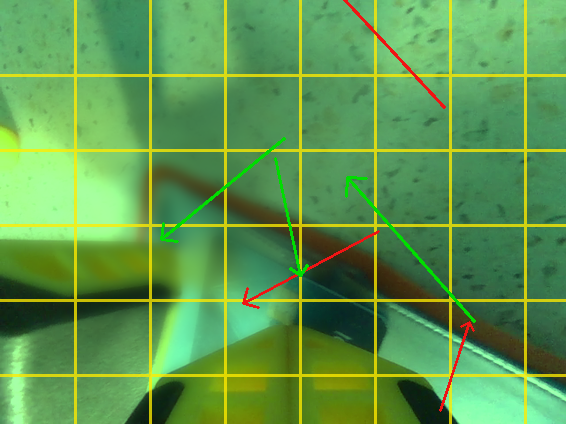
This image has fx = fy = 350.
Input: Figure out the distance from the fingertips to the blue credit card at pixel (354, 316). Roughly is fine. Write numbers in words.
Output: Nineteen millimetres
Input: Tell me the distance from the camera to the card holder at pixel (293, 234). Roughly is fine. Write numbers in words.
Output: One hundred millimetres
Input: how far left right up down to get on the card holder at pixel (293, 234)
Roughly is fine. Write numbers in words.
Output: Right one millimetre, up twenty-three millimetres
